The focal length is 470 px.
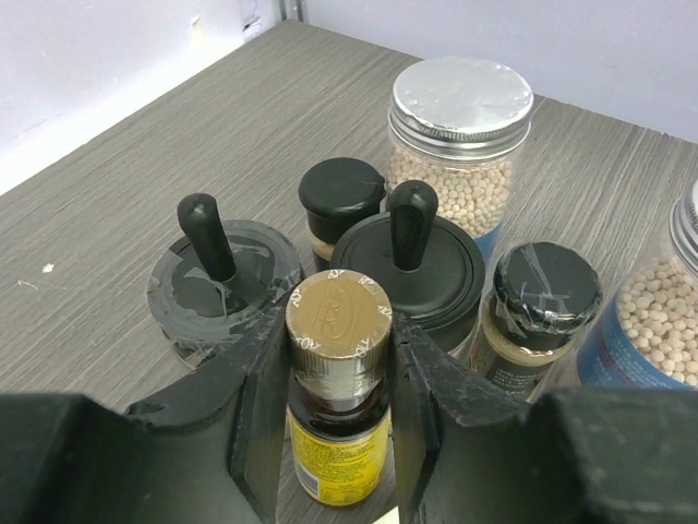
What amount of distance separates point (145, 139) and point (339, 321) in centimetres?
38.1

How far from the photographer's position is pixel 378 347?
0.395 ft

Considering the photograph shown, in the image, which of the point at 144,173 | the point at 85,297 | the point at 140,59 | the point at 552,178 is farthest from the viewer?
the point at 140,59

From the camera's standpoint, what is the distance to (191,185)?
38.6 centimetres

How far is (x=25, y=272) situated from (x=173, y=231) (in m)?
0.107

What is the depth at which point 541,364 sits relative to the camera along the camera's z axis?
20.3 cm

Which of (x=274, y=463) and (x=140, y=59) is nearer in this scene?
(x=274, y=463)

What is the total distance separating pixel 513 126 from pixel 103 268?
290 millimetres

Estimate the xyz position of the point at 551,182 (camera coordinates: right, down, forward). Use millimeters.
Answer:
(159, -62, 371)

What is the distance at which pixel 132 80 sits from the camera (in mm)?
467

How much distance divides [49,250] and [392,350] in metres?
0.322

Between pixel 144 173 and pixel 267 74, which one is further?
pixel 267 74

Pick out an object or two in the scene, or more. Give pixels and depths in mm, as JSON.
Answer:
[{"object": "taped dark bottle", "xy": [540, 300], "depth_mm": 178}, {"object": "grey-lidded jar", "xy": [216, 289], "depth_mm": 181}, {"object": "black-lidded jar", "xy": [409, 268], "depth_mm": 180}, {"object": "yellow bottle", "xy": [338, 402], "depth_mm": 136}]

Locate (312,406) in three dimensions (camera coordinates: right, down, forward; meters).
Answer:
(-0.011, 0.044, 0.144)

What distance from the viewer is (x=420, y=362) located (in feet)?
0.324

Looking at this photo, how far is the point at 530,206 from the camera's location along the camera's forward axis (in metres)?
0.355

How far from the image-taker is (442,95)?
0.190m

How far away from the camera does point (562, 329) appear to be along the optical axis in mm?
175
